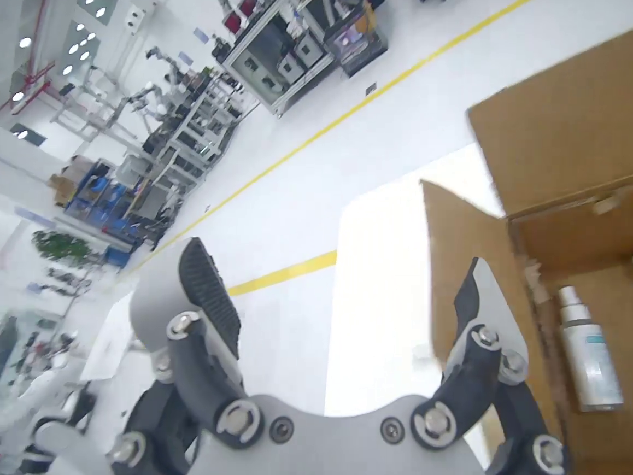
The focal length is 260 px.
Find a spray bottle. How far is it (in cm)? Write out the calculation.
Position in the image: (590, 358)
Edge pixels: (570, 285), (603, 410)
Size in pixels = √((603 - 570)² + (410 - 285)²) = 129 px
True size ≈ 14.2 cm
Depth = focal length · true size / size in pixels = 260 · 14.2 / 129 = 28.6 cm
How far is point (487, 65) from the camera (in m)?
1.499
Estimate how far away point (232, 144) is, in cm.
433.4
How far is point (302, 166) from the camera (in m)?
2.377
